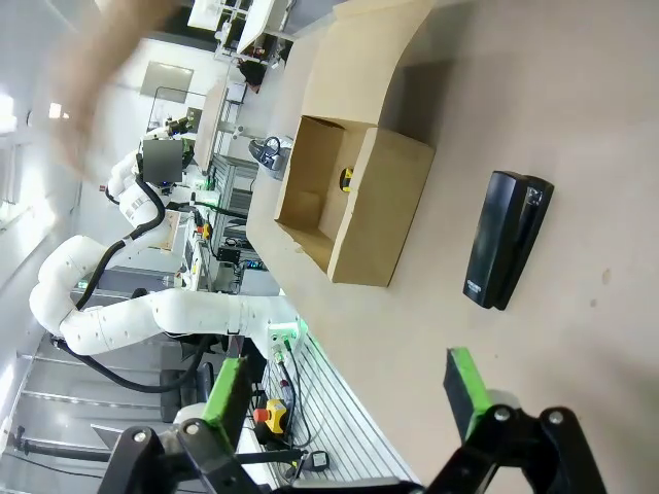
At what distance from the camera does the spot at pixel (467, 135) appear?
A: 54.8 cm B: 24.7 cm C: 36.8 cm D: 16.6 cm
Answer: C
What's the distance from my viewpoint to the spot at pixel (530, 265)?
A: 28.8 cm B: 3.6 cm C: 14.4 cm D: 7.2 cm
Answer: A
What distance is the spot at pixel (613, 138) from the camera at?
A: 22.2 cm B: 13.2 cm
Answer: A
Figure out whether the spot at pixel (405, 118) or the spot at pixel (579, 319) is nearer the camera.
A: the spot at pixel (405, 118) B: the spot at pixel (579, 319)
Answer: B
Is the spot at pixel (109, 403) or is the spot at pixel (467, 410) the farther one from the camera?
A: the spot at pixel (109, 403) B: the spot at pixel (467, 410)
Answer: A
